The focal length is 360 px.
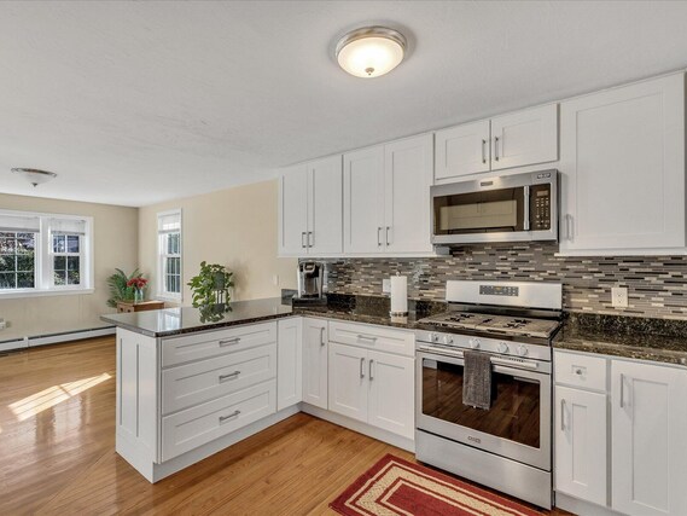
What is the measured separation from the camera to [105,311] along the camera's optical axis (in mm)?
6046

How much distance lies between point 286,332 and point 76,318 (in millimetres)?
4744

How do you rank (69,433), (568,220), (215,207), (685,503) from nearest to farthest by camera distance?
(685,503) → (568,220) → (69,433) → (215,207)

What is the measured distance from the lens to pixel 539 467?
202cm

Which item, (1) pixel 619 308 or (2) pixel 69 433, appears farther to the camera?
(2) pixel 69 433

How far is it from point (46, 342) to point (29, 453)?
3747 millimetres

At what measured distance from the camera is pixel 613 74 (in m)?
1.96

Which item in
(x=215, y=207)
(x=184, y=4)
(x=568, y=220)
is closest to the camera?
(x=184, y=4)

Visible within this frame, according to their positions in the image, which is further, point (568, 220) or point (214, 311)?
point (214, 311)

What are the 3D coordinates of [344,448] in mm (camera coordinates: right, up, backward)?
(4, -1365, -2598)

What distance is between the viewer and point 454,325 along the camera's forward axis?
227 centimetres

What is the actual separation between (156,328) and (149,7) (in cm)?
166

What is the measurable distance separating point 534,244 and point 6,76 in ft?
10.8

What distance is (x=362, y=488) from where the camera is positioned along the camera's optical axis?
215 centimetres

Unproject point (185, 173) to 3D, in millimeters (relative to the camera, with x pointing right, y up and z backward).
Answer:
(-1773, 943, -3981)

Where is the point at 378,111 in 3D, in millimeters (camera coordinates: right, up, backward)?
(224, 951, -2379)

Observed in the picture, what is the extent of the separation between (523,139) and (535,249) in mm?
754

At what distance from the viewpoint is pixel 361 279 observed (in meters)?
3.47

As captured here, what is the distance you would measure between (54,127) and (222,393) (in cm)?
227

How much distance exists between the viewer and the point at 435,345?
2.33 metres

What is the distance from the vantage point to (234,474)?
2265 millimetres

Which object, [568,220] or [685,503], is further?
[568,220]

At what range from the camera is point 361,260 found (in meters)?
3.47
